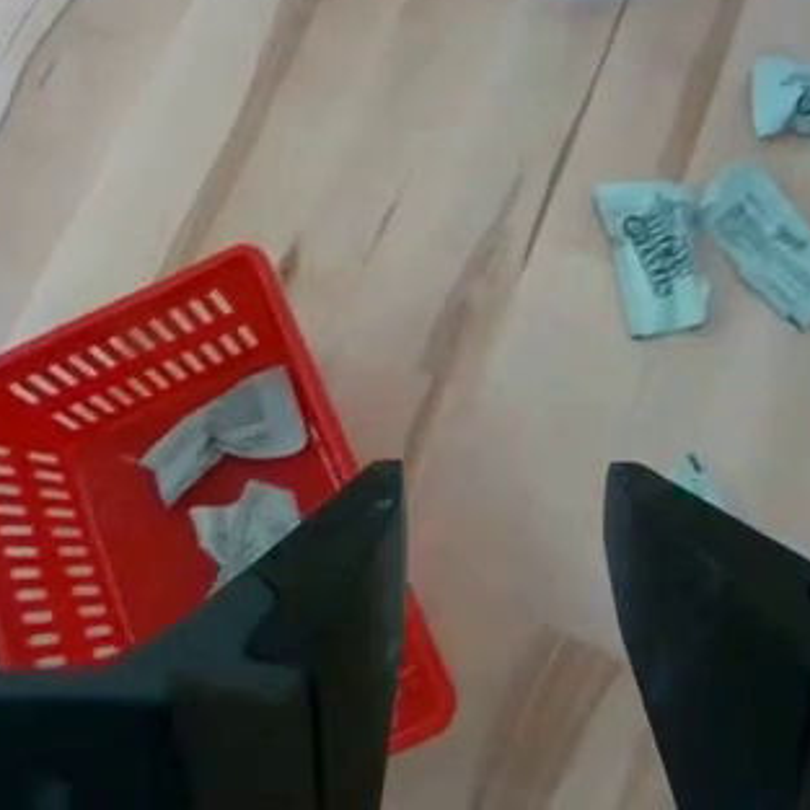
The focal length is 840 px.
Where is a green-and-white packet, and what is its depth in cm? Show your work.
Position in the image: (795, 270)
Endpoints: (741, 274), (801, 217)
Apparent size = √((801 - 741)² + (274 - 217)²) = 83 px
Actual size ≈ 3.1 cm
Depth = focal length · actual size / apparent size = 840 · 3.1 / 83 = 31.4 cm
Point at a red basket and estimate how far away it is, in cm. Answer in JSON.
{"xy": [94, 568], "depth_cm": 28.4}
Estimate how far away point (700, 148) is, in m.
0.315
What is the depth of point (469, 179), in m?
0.321
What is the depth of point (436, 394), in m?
0.298
